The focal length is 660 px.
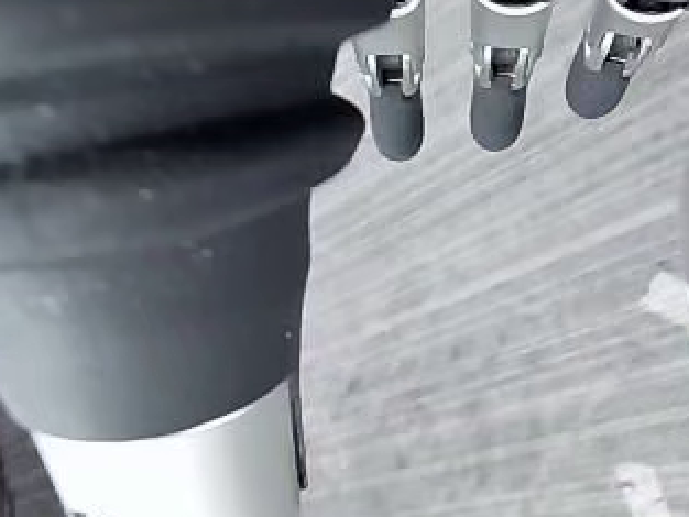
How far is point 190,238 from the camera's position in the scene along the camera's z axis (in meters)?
0.05

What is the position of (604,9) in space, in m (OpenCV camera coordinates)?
(0.055, -0.052, 0.141)

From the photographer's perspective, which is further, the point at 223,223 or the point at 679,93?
the point at 679,93

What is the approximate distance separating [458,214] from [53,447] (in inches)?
26.39

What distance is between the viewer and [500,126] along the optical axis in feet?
0.69

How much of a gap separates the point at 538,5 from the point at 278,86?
12.0 centimetres

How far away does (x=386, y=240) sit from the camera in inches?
30.78

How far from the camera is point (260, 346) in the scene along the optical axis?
0.199 ft

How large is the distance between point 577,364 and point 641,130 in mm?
235

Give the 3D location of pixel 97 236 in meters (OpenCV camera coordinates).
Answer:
(-0.017, -0.001, 0.048)

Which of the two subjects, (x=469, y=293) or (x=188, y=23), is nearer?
(x=188, y=23)

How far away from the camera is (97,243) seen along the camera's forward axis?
4.9 cm

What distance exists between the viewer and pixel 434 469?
0.81 meters

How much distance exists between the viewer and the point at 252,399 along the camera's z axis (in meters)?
0.06

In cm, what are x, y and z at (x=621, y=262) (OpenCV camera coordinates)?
(26.2, 0.3, 61.0)

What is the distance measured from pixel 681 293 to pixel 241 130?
0.61 m

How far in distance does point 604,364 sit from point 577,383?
0.04 metres

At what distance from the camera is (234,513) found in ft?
0.21

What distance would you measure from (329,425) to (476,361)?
0.884 feet

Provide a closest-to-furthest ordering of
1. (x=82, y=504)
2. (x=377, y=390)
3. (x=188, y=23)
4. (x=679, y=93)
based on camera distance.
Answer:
(x=188, y=23), (x=82, y=504), (x=679, y=93), (x=377, y=390)

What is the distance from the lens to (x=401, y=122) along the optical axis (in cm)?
20.5

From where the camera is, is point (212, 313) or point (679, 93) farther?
point (679, 93)

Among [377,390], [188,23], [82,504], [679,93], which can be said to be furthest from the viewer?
[377,390]
